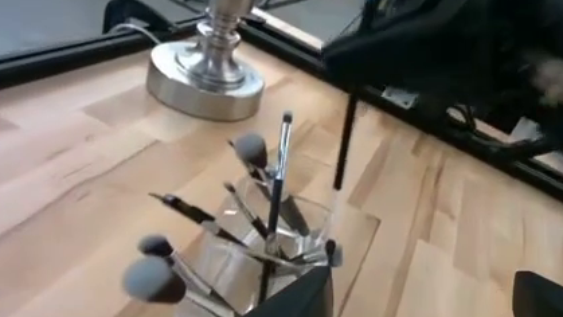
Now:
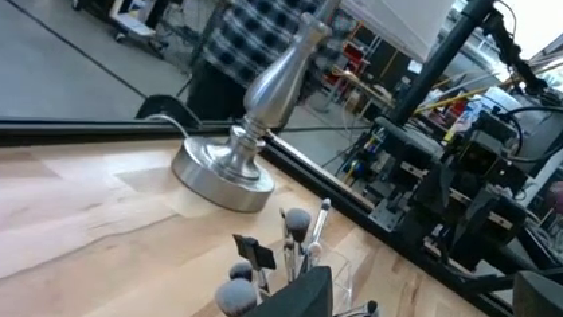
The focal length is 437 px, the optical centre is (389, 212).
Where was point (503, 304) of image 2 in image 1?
[545, 172]
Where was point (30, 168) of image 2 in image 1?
out of view
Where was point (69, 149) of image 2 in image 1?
[24, 91]
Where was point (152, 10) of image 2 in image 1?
out of view
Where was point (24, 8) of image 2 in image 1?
out of view
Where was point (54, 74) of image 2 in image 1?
out of view
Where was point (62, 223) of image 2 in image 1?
[28, 179]
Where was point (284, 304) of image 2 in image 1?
on the gripper
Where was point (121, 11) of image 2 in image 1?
out of view
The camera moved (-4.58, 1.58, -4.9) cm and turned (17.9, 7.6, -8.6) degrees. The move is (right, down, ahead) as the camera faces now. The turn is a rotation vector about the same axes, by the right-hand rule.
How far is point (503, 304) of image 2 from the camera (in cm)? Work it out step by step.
Same point in image 1: (545, 172)
Lens distortion: small
Without the rotation = (545, 172) rotated by (-17.9, -7.6, 8.6) degrees = (479, 328)
Disparity in x = 479 − 503 = -24 px
Pixels from centre = 479 − 389 = 90 px
Depth = (focal length × move right − pixels from centre × move ahead) ÷ disparity = (437 × (-4.58) − 90 × (-4.9)) ÷ (-24) = (-2001.46 − (-441)) ÷ (-24) = -1560.46 ÷ (-24) = 65.0 cm
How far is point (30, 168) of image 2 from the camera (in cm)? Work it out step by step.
Same point in image 1: out of view, so can't triangulate
Depth ≈ 31.6 cm
